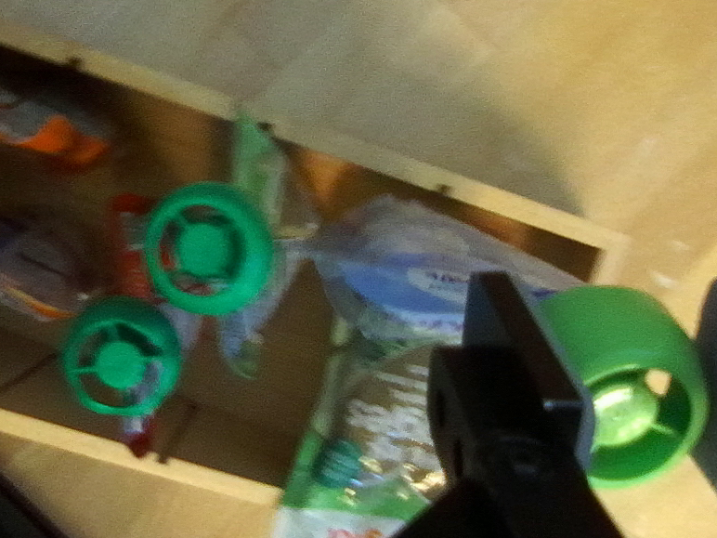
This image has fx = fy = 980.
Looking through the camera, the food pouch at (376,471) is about 319 millimetres away.
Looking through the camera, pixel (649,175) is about 398 millimetres away.
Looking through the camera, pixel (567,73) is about 394 millimetres away.
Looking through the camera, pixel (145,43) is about 388 millimetres away.
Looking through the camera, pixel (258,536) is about 410 millimetres away.
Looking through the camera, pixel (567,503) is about 112 millimetres away.
